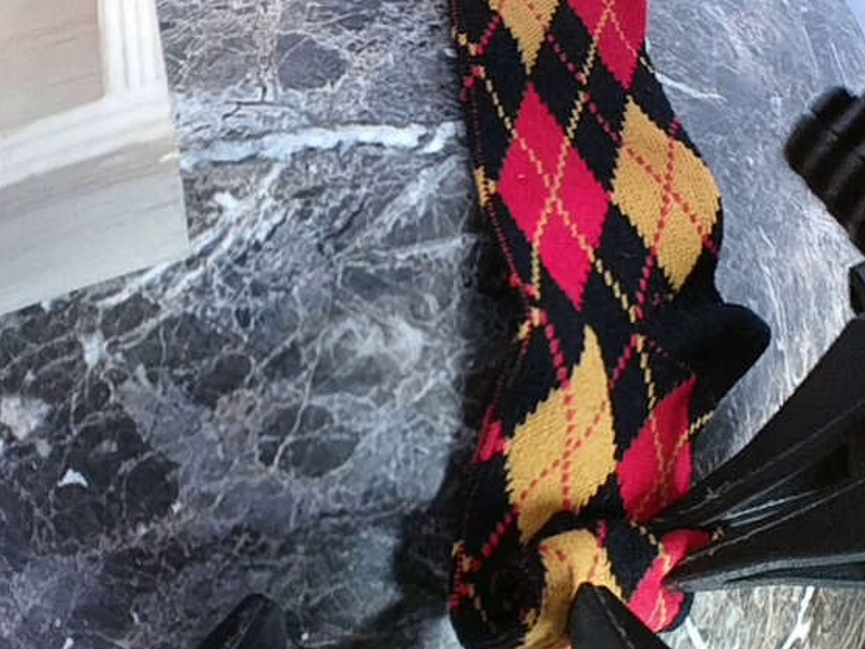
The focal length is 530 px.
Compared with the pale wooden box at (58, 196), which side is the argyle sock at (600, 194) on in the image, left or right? right
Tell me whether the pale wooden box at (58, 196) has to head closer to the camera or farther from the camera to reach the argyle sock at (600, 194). farther
